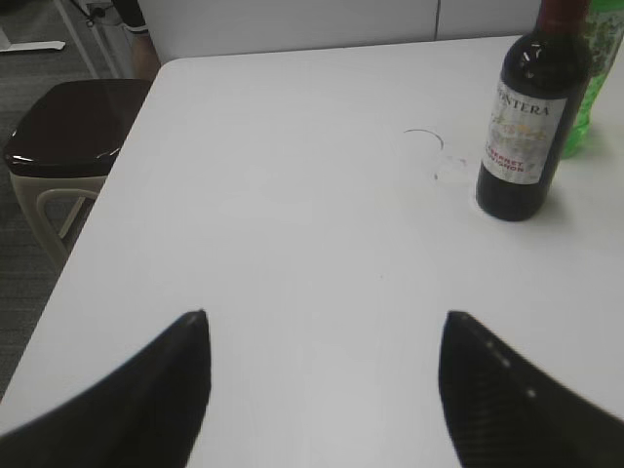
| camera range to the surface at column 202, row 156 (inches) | 20.8 |
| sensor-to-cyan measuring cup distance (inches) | Cyan measuring cup not found. |
